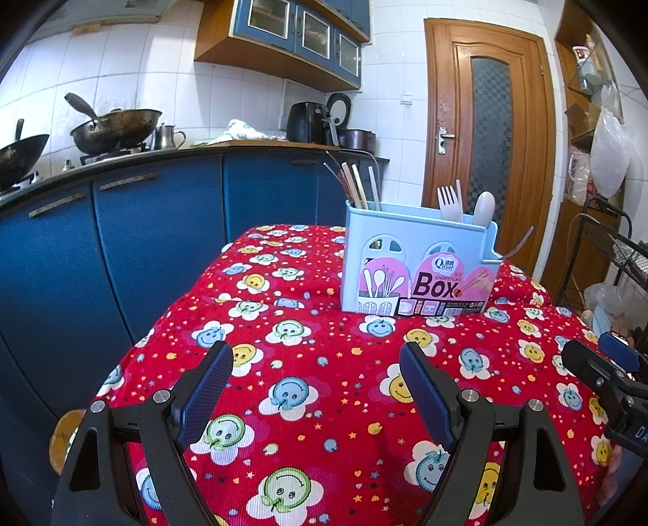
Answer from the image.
As far as I can tell, the spot at (202,211) is 63.5 cm from the camera.
The distance from the camera to the spot at (429,287) comes out to 24.4 cm.
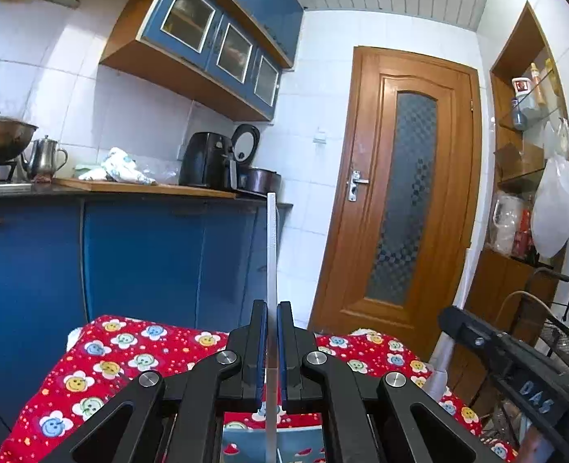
As far as I can tell, the spot at (417,114) is 125.1 cm from the camera.
The distance from the camera to the spot at (127,334) comes out to 31.2 cm.
